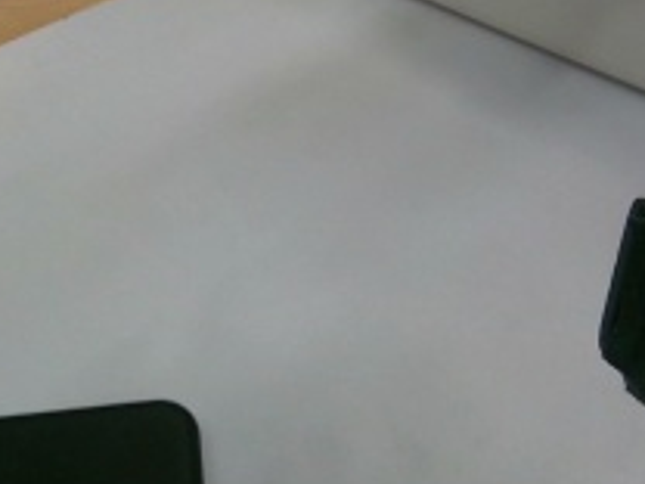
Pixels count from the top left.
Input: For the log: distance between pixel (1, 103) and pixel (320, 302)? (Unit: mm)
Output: Approx. 198 mm.
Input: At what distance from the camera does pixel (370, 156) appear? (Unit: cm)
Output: Approx. 31 cm.
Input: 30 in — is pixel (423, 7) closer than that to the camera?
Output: Yep.
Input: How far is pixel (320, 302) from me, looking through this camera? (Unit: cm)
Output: Approx. 25 cm.
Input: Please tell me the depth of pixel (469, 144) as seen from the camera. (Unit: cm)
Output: Approx. 32 cm.
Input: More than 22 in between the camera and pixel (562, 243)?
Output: Nope.
